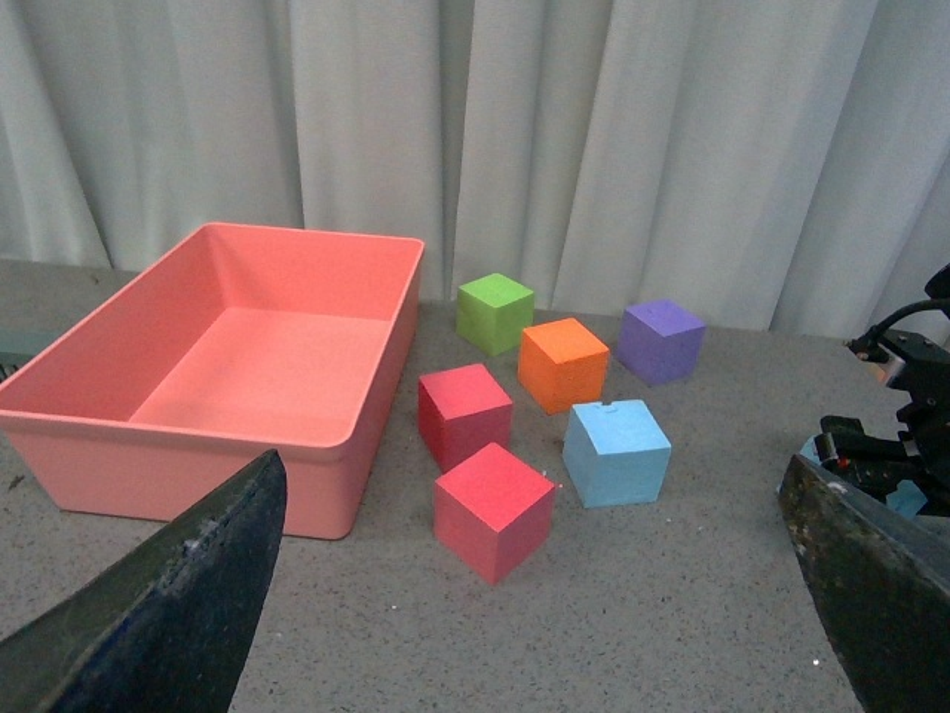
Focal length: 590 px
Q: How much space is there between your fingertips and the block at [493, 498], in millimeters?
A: Approximately 298 millimeters
